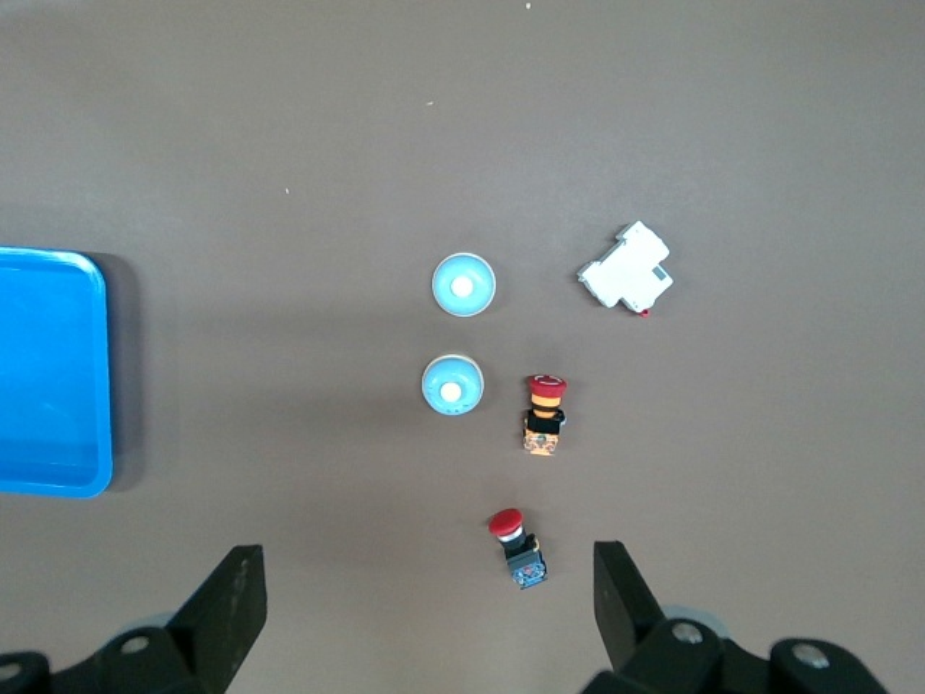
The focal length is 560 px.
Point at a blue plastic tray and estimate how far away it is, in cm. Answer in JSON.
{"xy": [55, 434], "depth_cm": 62.0}
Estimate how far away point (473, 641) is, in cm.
63.6
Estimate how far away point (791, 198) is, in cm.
53.9
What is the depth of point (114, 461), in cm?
62.3
